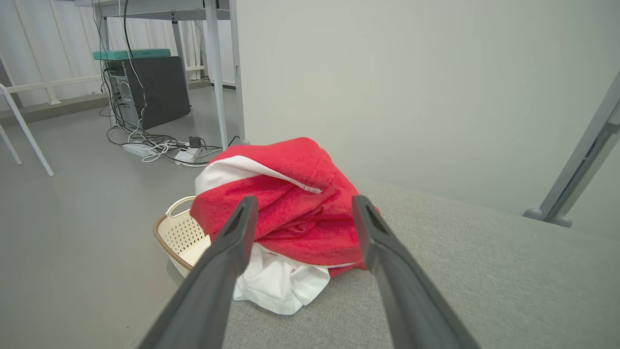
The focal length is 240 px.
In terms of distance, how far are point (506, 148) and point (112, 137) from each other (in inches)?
85.50

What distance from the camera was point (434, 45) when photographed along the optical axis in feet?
1.896

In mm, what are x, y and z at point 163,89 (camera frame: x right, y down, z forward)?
(-1149, -753, 1848)

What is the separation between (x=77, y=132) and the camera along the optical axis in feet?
5.649

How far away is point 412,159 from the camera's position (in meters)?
0.723

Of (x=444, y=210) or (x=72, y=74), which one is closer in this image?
(x=444, y=210)

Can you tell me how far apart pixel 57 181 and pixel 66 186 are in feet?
0.295

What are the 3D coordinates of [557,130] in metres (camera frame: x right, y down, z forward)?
(0.594, -0.130, 0.543)

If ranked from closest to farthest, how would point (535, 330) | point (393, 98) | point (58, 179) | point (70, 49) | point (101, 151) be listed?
point (535, 330) < point (393, 98) < point (58, 179) < point (101, 151) < point (70, 49)

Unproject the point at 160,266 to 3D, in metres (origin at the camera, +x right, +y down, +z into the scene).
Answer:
(-0.465, 0.256, 0.734)

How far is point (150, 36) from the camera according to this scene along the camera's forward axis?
2.829m

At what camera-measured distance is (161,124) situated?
75.95 inches

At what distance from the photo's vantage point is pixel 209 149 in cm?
153.6

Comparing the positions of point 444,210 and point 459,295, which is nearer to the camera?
point 459,295

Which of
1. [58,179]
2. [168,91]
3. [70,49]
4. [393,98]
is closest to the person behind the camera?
[393,98]

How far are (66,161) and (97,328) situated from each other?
123.2cm

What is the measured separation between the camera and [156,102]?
1814 millimetres

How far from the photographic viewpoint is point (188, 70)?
11.180 feet

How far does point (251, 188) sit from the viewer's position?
19.8 cm

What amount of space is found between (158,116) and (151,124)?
0.092 metres

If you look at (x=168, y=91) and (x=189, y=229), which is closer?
(x=189, y=229)

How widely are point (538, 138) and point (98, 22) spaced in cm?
223.4

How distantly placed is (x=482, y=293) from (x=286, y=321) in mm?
198
